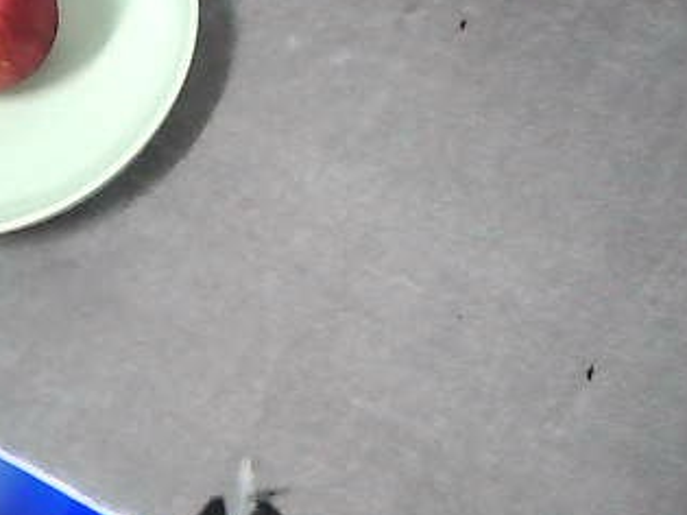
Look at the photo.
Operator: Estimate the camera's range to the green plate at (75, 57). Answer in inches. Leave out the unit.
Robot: 18.0
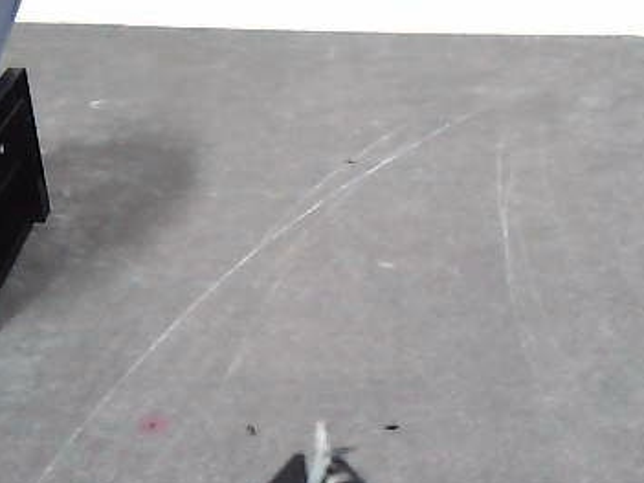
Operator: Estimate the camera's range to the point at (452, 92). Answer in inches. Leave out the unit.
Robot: 24.9
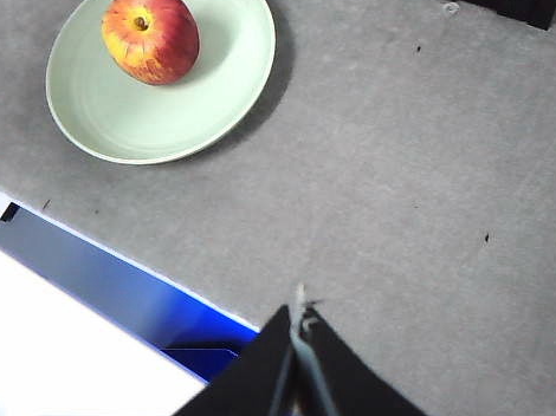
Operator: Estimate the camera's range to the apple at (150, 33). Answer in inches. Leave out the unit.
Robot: 16.1
